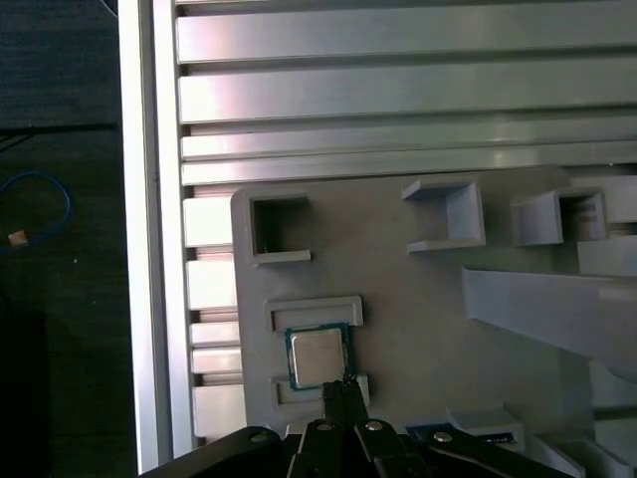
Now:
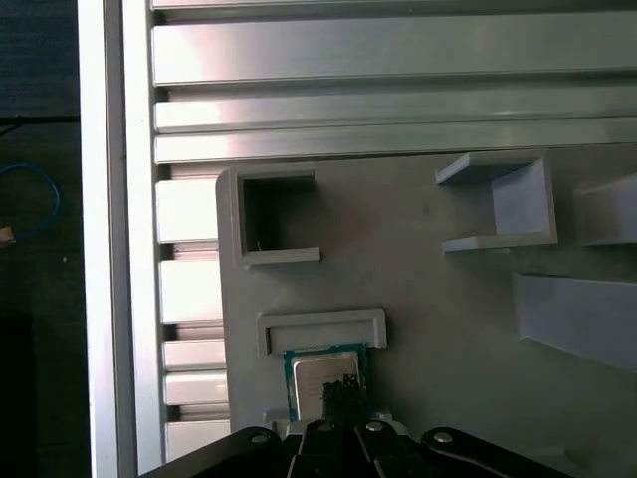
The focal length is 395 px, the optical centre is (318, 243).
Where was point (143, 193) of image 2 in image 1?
[173, 208]
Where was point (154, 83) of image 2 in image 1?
[181, 121]
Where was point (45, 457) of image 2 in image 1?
[59, 449]
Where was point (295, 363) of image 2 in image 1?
[293, 338]
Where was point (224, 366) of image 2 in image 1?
[238, 343]
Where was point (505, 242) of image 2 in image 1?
[446, 245]
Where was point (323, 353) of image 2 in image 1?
[315, 330]
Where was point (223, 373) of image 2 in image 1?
[237, 348]
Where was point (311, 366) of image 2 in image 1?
[305, 340]
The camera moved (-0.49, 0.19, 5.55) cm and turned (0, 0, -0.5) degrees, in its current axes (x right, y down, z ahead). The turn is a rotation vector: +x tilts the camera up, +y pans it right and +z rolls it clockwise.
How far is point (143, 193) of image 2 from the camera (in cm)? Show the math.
Same point in image 1: (173, 208)
Lens distortion: small
With the camera's turn undone = (173, 208) rotated by (0, 0, 0.5) degrees = (173, 207)
Parallax in x = 173 - 143 = 30 px
Pixels from centre = 173 - 318 = -145 px
Depth = (focal length * move right - pixels from centre * move ahead) / parallax = (395 * (-0.49) - (-145) * 5.55) / 30 = (-193.55 - (-804.75)) / 30 = 611.2 / 30 = 20.4 cm
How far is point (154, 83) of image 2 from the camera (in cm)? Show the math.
Same point in image 1: (181, 121)
Lens distortion: small
With the camera's turn undone = (181, 121) rotated by (0, 0, 0.5) degrees = (182, 120)
Parallax in y = 120 - 83 = 37 px
Pixels from centre = 120 - 243 = -123 px
Depth = (focal length * move down - pixels from centre * move ahead) / parallax = (395 * 0.19 - (-123) * 5.55) / 37 = (75.05 - (-682.65)) / 37 = 757.7 / 37 = 20.5 cm
